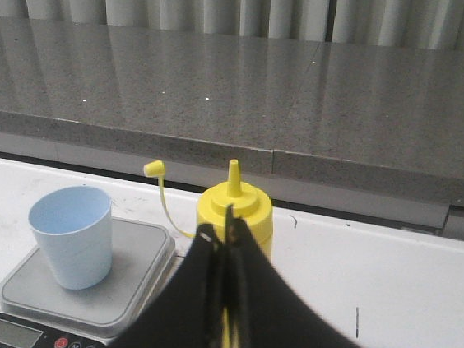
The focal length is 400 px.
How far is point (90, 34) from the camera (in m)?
1.15
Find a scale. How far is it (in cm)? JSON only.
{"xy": [35, 313], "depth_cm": 39.2}
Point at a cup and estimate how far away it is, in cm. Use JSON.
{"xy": [71, 220], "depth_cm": 41.6}
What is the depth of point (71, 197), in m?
0.42
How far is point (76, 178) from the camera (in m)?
0.66
